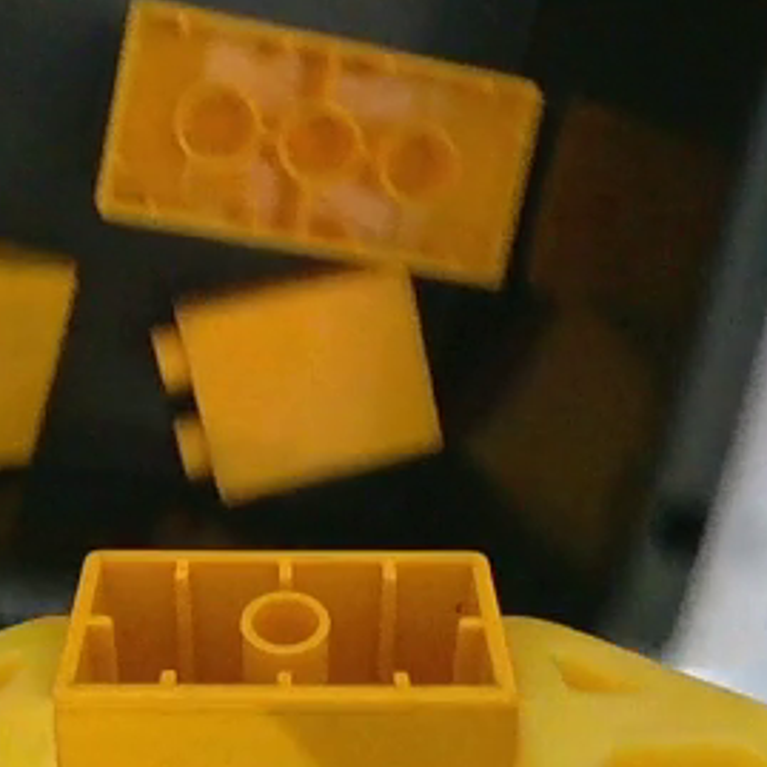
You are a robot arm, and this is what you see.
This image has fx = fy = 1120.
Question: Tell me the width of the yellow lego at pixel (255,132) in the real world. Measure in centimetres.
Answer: 3.2 cm

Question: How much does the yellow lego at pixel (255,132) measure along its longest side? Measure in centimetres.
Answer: 6.4 cm

